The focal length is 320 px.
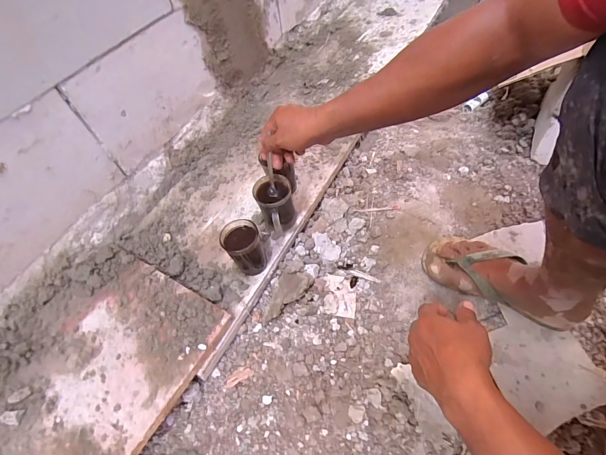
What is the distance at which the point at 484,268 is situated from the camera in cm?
56.8

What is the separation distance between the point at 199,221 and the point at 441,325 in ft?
1.626

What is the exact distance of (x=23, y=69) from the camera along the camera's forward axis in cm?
45.5

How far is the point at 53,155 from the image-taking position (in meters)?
0.530

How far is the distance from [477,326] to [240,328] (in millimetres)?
375

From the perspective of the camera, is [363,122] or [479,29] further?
[363,122]

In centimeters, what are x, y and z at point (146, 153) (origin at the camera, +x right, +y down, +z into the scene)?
(-32.8, -15.4, 67.7)

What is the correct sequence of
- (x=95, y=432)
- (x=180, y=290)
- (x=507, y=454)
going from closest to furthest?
(x=507, y=454) < (x=95, y=432) < (x=180, y=290)

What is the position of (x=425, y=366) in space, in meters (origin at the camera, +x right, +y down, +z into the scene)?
(0.128, 0.145, 0.338)

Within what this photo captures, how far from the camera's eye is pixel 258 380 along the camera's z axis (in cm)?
53.0

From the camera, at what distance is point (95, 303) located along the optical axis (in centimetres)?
55.7

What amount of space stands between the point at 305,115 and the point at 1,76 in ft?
1.364

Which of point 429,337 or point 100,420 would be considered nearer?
point 429,337

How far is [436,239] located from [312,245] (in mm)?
245

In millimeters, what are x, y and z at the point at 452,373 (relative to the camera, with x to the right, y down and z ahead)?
(138, 135, 300)

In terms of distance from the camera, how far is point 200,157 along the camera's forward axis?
75.0cm

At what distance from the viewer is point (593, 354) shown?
559 mm

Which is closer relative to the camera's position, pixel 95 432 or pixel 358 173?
pixel 95 432

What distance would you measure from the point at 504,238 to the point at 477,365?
439 millimetres

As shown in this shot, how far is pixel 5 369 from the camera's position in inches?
19.58

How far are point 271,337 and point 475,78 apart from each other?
0.475 m

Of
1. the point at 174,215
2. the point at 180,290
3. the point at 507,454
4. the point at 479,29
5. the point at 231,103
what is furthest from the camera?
the point at 231,103

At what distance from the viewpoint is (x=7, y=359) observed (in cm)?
50.5
